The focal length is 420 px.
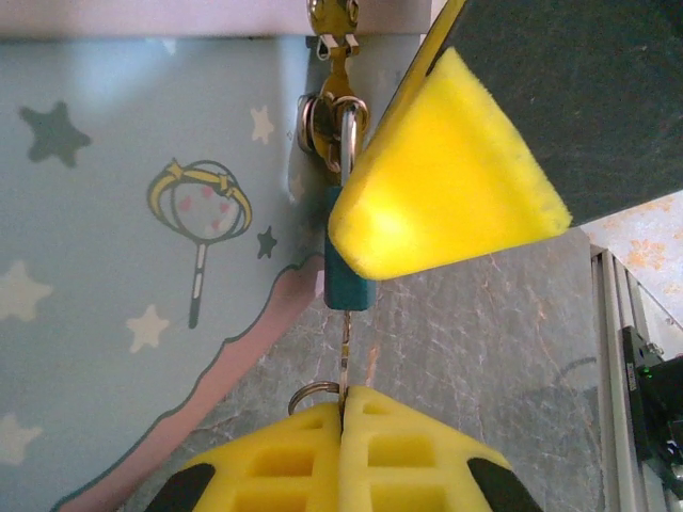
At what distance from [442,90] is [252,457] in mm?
65

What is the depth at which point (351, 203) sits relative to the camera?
0.253 feet

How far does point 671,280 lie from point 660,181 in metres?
0.750

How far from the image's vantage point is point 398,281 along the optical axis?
10.95 inches

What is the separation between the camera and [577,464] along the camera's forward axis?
28.5cm

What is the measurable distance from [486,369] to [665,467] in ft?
0.700

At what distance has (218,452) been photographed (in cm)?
6.7

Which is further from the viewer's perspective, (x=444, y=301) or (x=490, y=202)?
(x=444, y=301)

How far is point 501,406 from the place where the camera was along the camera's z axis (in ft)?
0.883

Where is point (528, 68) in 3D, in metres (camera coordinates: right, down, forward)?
(0.030, -0.029, 0.064)

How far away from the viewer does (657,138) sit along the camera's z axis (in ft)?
0.216

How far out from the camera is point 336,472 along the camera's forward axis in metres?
0.062

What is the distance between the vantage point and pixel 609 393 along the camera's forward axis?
0.379m

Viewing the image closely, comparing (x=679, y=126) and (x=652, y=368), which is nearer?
(x=679, y=126)

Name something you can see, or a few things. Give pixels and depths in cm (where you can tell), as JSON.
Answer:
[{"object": "key", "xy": [346, 354]}, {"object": "padlock", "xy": [347, 286], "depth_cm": 9.6}]

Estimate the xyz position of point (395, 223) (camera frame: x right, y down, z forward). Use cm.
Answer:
(1.1, -0.6, 7.6)

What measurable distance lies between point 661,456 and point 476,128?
433 millimetres
